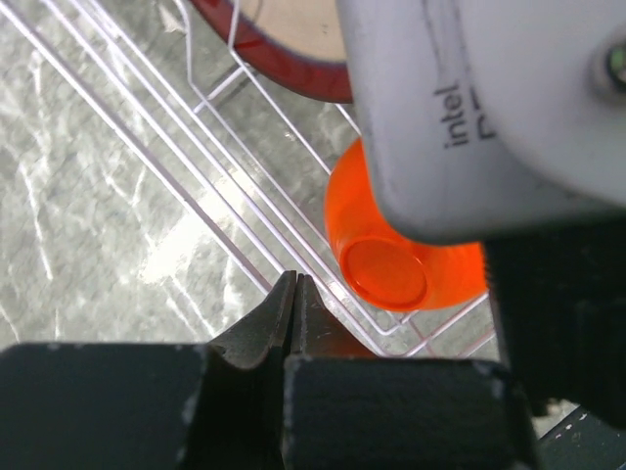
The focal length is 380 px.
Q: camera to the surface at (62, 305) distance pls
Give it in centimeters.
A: Approximately 27.8 cm.
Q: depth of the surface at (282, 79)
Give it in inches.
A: Around 8.6 in.
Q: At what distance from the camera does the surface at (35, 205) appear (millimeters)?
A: Estimated at 264 mm.
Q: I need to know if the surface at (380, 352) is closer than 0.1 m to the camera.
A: no
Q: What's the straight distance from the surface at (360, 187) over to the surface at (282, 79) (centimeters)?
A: 8.3 cm
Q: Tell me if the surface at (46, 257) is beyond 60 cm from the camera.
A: no
